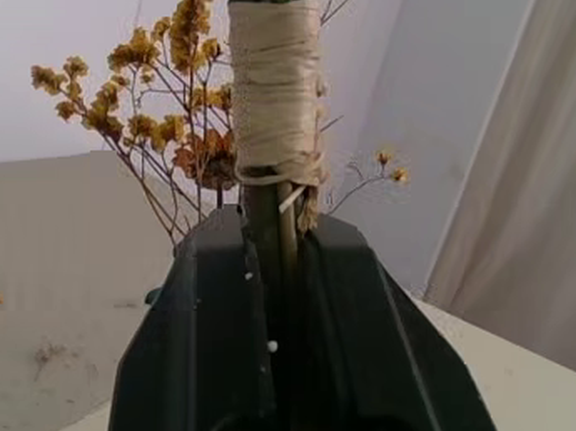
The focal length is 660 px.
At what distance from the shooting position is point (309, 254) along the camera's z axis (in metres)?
0.082

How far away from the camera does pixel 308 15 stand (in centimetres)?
8.3

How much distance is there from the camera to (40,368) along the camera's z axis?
428 millimetres

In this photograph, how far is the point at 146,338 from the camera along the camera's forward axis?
68 mm

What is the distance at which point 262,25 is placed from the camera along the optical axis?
0.083m

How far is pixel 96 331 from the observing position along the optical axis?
493 mm

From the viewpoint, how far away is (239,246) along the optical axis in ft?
0.271

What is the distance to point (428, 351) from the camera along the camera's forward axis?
0.070 meters
